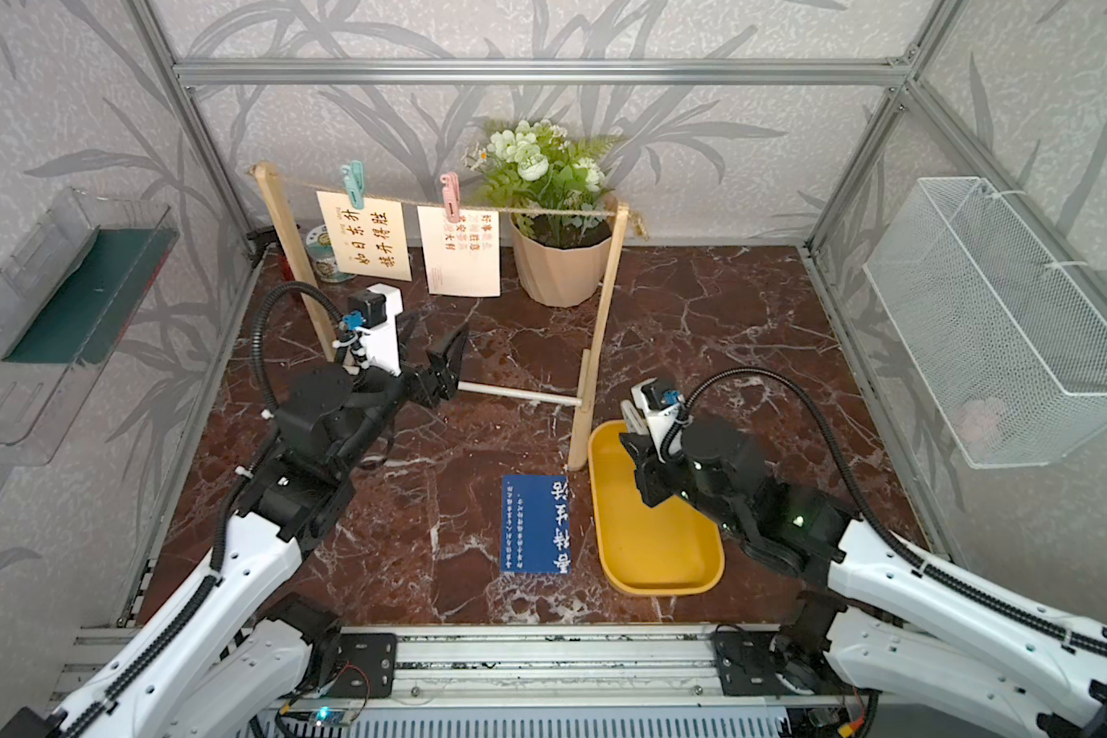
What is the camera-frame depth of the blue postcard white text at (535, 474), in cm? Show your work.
Edge pixels: (502, 474), (568, 475)
Real span ≈ 10.2 cm
Span in the image = sqrt((568 - 502)^2 + (475 - 474)^2) = 66 px
Focal length ≈ 590 px
Distance from the camera = focal length * real span / span in the image = 590 * 10.2 / 66 = 91.2 cm
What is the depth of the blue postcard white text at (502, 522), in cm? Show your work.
Edge pixels: (501, 571), (502, 474)
Real span ≈ 13.6 cm
Span in the image = sqrt((502 - 501)^2 + (571 - 474)^2) = 97 px
Distance from the camera = focal length * real span / span in the image = 590 * 13.6 / 97 = 82.7 cm
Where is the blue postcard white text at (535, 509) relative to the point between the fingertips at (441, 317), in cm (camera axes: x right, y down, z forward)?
12.0, 29.1, 17.5
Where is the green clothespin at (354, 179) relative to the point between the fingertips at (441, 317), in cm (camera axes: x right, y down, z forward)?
-9.0, -15.4, -5.2
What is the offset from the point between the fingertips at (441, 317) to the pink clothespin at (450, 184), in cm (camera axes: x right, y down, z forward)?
1.8, -14.5, -7.2
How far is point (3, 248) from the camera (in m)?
0.67
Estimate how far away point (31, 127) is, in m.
0.70
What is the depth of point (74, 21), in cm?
77.0
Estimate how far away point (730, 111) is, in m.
1.05
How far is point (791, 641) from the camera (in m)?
0.66
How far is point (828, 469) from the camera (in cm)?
92.0
